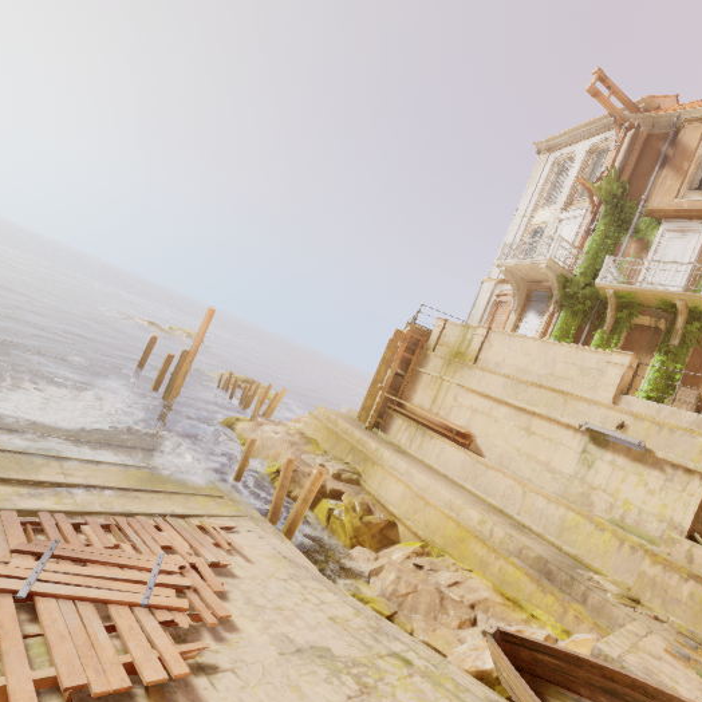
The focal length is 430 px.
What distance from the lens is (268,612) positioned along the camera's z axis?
718cm

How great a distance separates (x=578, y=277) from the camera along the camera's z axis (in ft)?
61.6

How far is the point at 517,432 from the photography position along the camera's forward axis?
1371cm

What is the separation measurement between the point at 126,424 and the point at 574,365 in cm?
1716

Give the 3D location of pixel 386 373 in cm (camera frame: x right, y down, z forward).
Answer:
(172, 111, 2055)

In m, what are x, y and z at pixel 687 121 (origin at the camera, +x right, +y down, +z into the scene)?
(13.77, -9.33, 17.69)

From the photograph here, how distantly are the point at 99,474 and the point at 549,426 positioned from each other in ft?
42.1

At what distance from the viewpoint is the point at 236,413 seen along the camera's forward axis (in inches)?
1083

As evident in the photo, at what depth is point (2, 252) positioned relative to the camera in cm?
7915

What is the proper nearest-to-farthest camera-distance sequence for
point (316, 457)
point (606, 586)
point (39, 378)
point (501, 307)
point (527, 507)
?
1. point (606, 586)
2. point (527, 507)
3. point (316, 457)
4. point (39, 378)
5. point (501, 307)

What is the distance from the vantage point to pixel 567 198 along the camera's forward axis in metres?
21.6

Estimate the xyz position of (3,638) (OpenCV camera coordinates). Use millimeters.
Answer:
(-3815, 3166, 4641)

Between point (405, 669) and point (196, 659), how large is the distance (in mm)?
3189

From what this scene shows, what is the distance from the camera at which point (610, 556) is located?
405 inches

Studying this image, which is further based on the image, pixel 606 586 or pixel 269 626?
pixel 606 586

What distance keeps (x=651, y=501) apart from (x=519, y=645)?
6245mm

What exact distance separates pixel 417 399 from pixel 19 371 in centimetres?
1803

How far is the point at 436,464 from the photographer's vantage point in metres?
15.6

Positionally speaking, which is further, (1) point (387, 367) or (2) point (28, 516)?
(1) point (387, 367)

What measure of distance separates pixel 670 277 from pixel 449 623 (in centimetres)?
1560

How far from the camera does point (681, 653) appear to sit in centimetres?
698

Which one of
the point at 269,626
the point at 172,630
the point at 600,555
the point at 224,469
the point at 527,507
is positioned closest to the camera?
the point at 172,630

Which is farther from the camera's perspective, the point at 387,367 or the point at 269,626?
the point at 387,367
